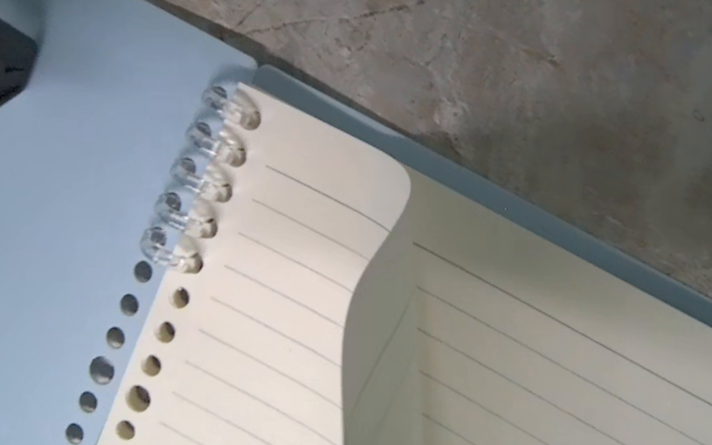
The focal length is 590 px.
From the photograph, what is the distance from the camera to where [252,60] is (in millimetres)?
148

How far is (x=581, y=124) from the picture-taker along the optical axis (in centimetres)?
14.5

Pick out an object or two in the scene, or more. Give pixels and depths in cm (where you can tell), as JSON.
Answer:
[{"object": "wire spiral", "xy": [206, 175]}, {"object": "top page", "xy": [297, 274], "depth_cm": 15.5}]

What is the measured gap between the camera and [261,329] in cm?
15.8

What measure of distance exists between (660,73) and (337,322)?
0.097 meters

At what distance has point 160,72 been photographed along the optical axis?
150mm

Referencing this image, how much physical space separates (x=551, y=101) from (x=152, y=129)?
0.102m

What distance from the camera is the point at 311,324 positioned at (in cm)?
15.6

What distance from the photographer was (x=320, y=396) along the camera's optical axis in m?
0.159

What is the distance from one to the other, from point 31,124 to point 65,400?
7.2 centimetres

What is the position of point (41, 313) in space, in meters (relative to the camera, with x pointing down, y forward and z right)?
(0.023, 0.161, -0.087)

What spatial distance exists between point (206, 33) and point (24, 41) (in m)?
0.049

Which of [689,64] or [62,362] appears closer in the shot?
[689,64]

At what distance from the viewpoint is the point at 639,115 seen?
0.143 metres

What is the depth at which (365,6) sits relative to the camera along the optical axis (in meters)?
0.144

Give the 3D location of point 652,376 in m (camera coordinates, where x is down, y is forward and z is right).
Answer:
(0.034, 0.152, 0.072)

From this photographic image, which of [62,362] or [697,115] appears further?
[62,362]
